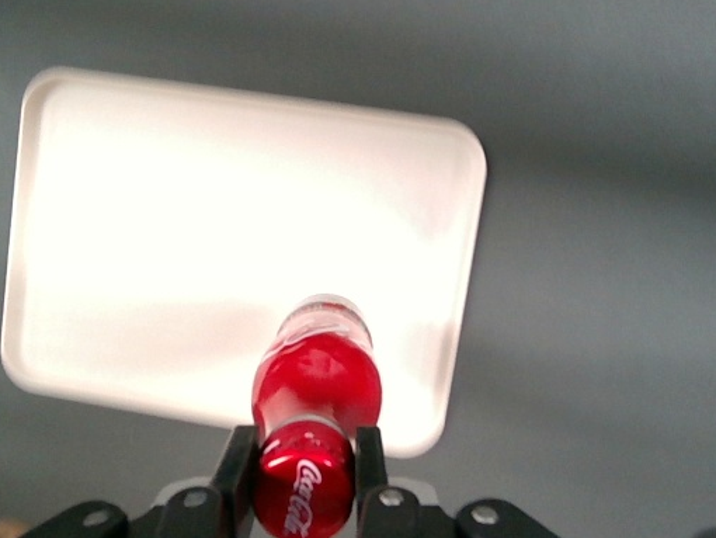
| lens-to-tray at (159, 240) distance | 17 inches |
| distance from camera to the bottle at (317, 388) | 7 inches |
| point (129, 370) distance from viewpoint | 18 inches |
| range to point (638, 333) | 17 inches |
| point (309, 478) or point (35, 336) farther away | point (35, 336) |
